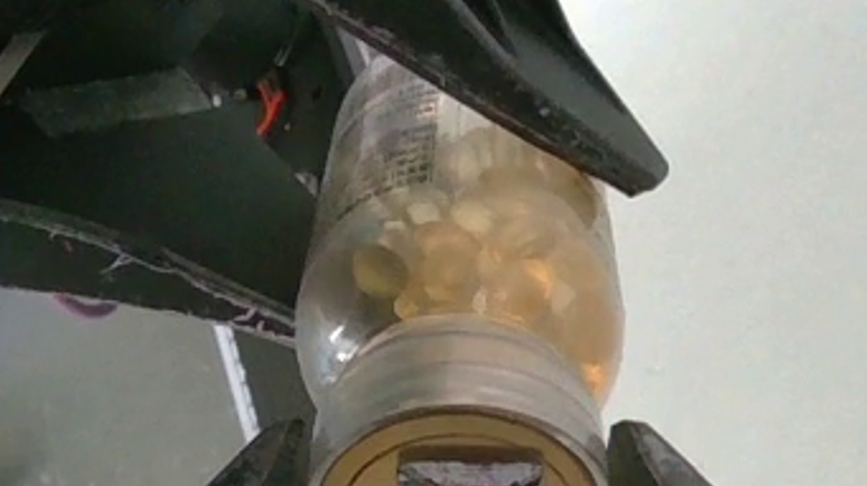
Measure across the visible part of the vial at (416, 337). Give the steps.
Real size ≈ 4.7 cm
Edge pixels: (299, 329), (618, 351)
Size in pixels = √((618 - 299)² + (351 - 329)²) = 320 px
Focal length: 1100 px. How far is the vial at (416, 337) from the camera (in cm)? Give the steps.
Depth = focal length · real size / size in pixels = 1100 · 4.7 / 320 = 16.2 cm
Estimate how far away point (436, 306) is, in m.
0.151
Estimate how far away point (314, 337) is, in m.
0.163
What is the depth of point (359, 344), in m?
0.156
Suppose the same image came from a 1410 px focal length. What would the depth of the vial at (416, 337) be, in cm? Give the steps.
Depth = focal length · real size / size in pixels = 1410 · 4.7 / 320 = 20.7 cm
